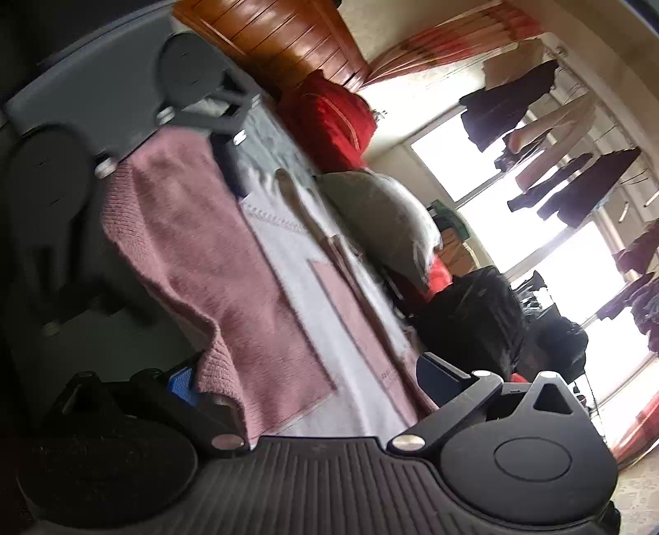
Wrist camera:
1. please estimate depth for the surface at (417, 403)
[meters]
~0.39 meters.
2. Compare the depth of the surface at (448, 39) and the surface at (519, 264). Which is farther?
The surface at (519, 264).
3. Say the depth of the surface at (499, 253). [meters]
~2.37 meters.
4. In this picture, how far from the camera is the surface at (527, 261)? [meters]
~2.24 meters.
5. How far back from the lens is the surface at (261, 213)? [meters]
~0.33 meters.
6. How far is it from the surface at (448, 39) over to the surface at (475, 366)? [meters]
~1.91 meters.
7. How far do you reckon the surface at (527, 261) is from the surface at (499, 253)? [meters]
~0.28 meters.
8. How far does the surface at (475, 366) lie from the point of view of this shot? [meters]
~0.68 meters.
